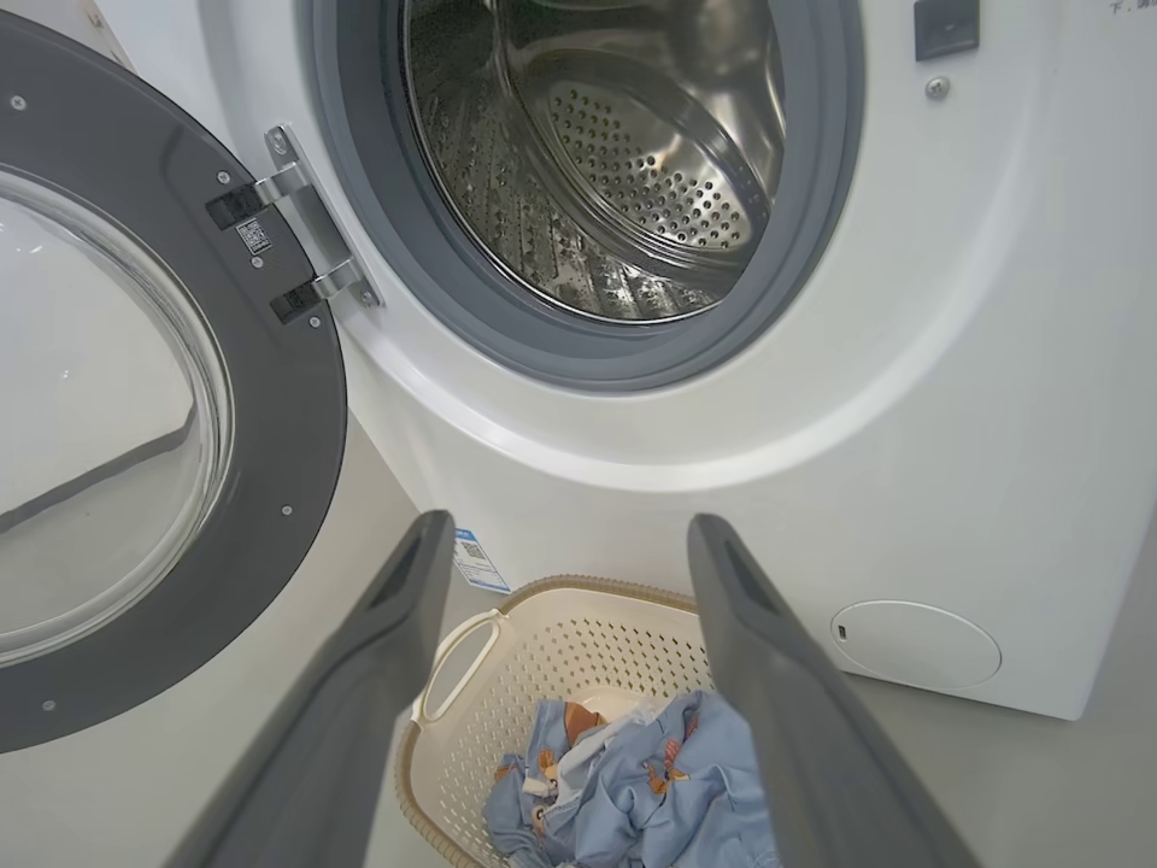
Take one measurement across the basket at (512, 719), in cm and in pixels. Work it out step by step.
Real size ≈ 25.1 cm
Opposite edges: (404, 813), (662, 590)
Size in pixels = √((662 - 404)² + (813 - 590)²) = 341 px
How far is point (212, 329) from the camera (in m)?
0.411
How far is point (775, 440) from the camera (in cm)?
38.4
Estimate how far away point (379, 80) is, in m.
0.401
